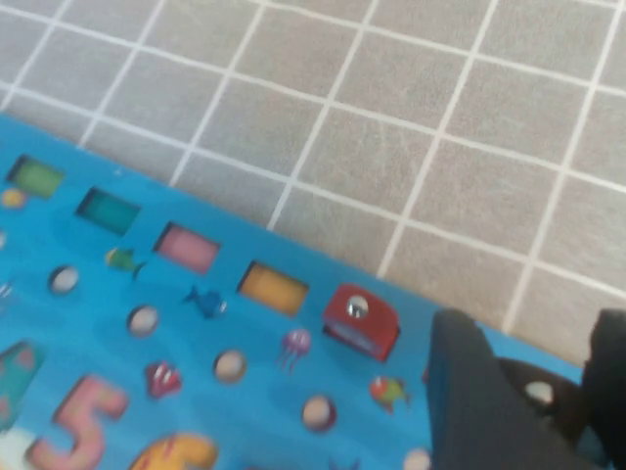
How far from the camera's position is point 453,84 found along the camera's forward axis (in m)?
0.239

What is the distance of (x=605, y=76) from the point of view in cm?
22.8

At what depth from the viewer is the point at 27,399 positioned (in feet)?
0.714

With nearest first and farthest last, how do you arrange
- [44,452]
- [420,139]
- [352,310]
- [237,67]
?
[352,310] → [44,452] → [420,139] → [237,67]

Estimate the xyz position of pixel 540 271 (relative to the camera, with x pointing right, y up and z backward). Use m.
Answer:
(0.084, -0.011, -0.213)

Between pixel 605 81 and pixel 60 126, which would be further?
pixel 60 126

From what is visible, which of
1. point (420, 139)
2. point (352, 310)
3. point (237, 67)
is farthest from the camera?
point (237, 67)

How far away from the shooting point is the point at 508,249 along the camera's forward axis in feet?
0.715

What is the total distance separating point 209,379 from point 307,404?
36 millimetres

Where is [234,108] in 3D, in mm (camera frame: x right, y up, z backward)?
(-30, 57, -251)

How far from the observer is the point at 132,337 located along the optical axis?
21.9 cm

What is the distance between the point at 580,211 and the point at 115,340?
0.176 m

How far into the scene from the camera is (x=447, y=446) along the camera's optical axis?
7.0cm

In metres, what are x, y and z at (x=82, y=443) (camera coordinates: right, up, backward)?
(-0.078, -0.071, -0.210)

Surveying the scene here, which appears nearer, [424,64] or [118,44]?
[424,64]

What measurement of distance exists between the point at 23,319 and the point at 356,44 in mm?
173

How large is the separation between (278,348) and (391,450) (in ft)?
0.168

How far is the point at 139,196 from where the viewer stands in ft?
0.774

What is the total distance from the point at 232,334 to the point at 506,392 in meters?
0.143

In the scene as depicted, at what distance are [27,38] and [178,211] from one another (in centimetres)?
12.4

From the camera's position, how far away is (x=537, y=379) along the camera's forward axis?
119 mm

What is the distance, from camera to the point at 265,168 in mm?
241
